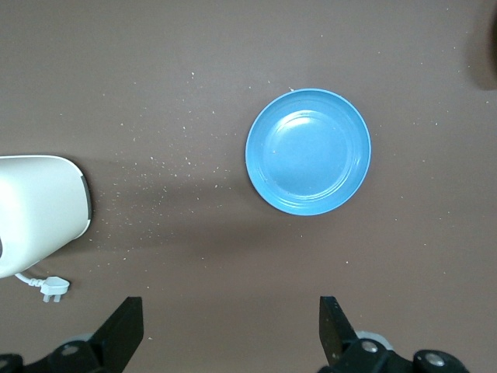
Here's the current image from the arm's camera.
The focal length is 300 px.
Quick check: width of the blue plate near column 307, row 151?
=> approximately 198 millimetres
